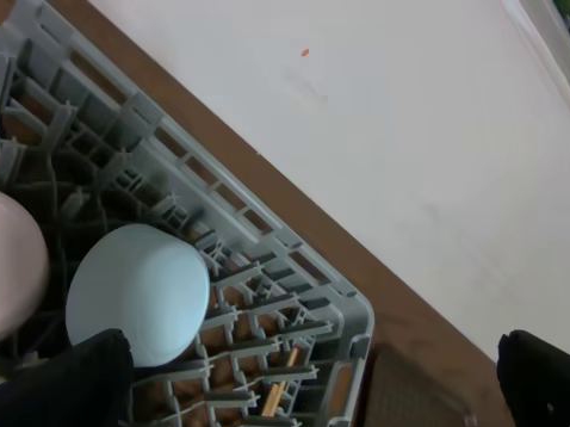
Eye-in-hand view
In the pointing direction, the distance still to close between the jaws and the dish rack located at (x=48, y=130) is 10.6 inches.
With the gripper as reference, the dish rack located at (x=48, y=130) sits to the left.
